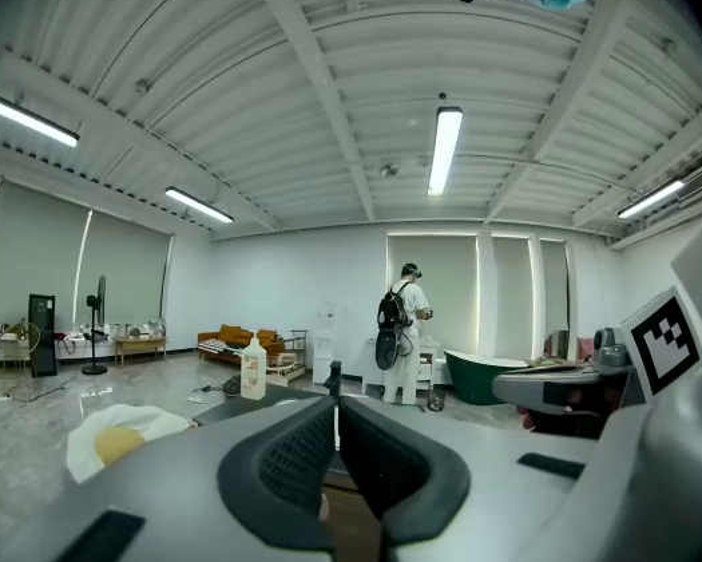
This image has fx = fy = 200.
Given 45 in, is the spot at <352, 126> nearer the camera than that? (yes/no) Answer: No.
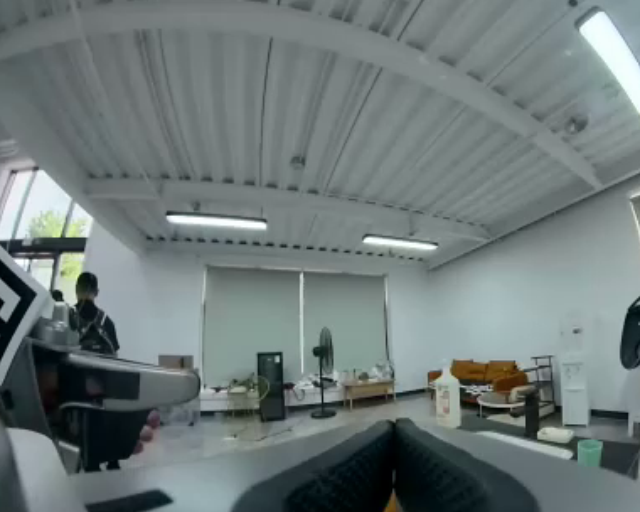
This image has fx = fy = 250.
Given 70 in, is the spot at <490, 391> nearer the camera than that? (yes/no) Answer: No.
